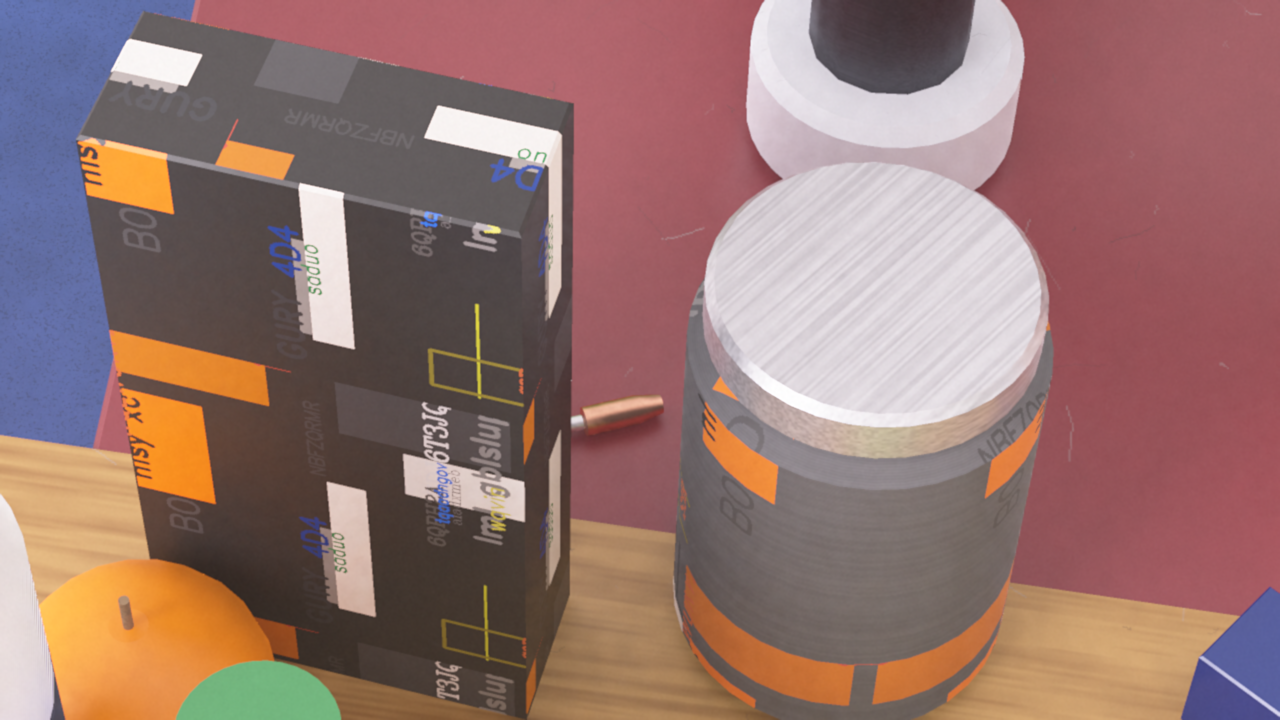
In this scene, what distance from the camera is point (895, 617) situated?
0.71m

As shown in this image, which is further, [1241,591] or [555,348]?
[1241,591]

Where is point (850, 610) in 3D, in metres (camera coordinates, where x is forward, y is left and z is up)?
(0.704, -0.048, -0.057)

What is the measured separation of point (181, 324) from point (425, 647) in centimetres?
11.6

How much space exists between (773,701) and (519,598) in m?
0.07

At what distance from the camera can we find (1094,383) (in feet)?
2.69

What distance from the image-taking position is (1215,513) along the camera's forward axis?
795mm

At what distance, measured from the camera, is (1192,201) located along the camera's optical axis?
0.86 metres

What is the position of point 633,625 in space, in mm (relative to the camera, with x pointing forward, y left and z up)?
(769, 2, -66)

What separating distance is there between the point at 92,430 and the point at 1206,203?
38.69 inches

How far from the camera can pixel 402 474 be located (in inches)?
26.94

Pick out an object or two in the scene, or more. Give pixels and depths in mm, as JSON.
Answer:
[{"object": "jar", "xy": [857, 441], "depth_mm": 660}, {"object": "plug", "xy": [617, 413], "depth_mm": 801}]

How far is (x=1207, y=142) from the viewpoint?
87.5cm

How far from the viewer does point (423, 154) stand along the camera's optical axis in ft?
2.04

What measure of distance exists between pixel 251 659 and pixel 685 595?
0.354 ft

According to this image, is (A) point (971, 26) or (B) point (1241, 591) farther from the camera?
(A) point (971, 26)

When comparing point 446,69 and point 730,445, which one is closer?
point 730,445

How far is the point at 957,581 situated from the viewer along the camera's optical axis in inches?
27.80
